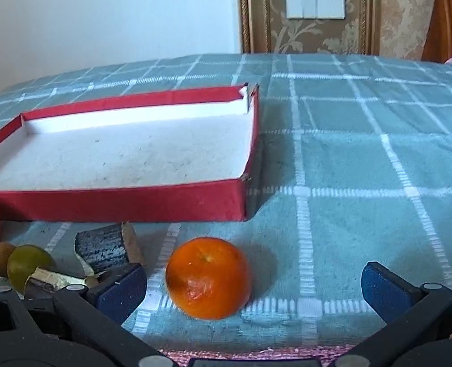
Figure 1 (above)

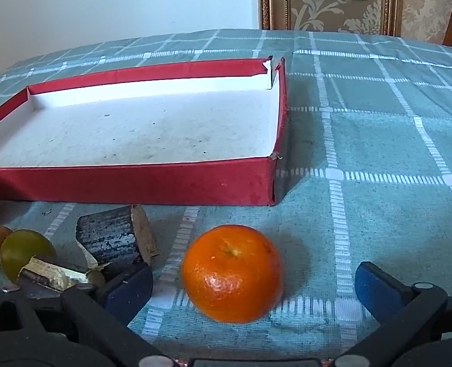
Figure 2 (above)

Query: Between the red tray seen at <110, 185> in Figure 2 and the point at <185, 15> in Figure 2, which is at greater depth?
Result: point at <185, 15> in Figure 2
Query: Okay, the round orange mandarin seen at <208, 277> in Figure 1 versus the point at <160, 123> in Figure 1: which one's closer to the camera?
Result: round orange mandarin seen at <208, 277> in Figure 1
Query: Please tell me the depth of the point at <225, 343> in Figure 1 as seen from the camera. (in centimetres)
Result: 15.2
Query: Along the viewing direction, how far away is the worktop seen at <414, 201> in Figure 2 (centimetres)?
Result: 19.0
